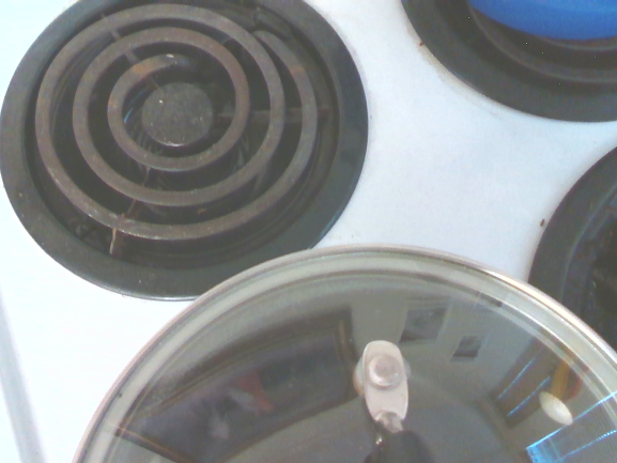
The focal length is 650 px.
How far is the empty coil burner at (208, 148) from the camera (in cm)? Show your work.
Physical size ≈ 17.7 cm
Edge pixels: (0, 148), (365, 148)
Size in pixels = 365 - 0 = 365 px
Depth = focal length * physical size / size in pixels = 650 * 17.7 / 365 = 31.5 cm
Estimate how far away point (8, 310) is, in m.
0.303
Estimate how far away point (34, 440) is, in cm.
28.7
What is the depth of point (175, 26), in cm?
33.4
